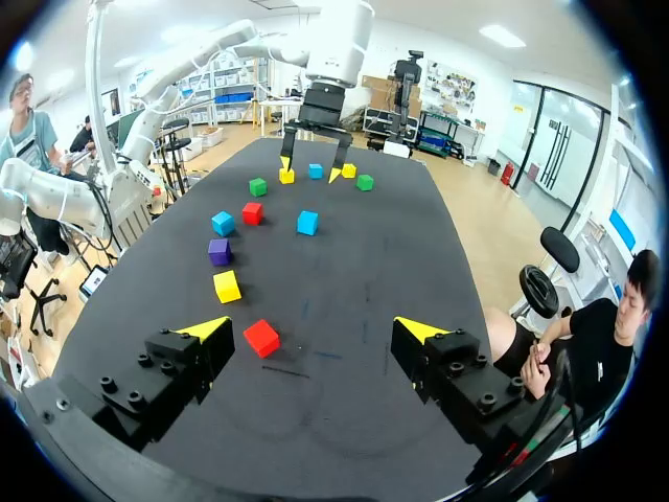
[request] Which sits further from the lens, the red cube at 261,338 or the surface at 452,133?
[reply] surface at 452,133
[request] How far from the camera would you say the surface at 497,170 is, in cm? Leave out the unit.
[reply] 316.4
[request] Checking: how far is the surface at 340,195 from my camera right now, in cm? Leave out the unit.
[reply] 51.5
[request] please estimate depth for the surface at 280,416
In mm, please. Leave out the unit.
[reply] 182
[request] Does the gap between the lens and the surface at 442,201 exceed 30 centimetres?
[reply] yes
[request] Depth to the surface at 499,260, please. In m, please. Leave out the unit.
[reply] 1.471
